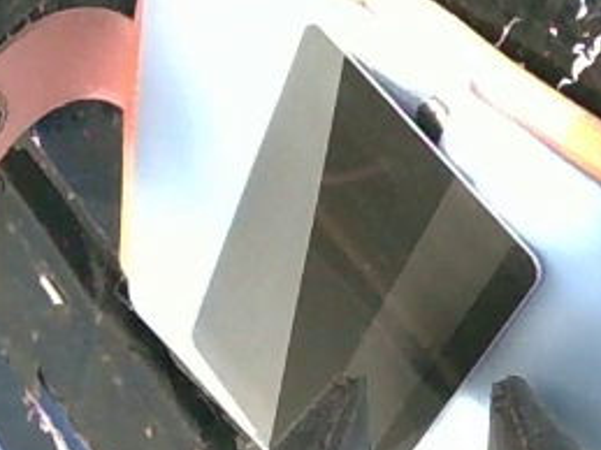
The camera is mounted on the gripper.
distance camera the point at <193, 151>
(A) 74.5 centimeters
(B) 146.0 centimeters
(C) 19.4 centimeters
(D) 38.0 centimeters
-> C
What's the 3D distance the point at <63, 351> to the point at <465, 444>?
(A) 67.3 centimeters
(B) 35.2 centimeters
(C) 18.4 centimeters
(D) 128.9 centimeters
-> C
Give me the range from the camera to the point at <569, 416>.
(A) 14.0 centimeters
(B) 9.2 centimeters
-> A
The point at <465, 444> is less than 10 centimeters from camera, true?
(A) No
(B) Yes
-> A
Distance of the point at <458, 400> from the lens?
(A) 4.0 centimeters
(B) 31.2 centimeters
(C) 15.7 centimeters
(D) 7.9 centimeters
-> C
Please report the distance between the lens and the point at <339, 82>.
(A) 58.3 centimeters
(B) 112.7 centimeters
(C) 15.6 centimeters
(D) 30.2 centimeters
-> C
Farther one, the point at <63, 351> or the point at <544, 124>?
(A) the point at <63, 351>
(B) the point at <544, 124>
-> A
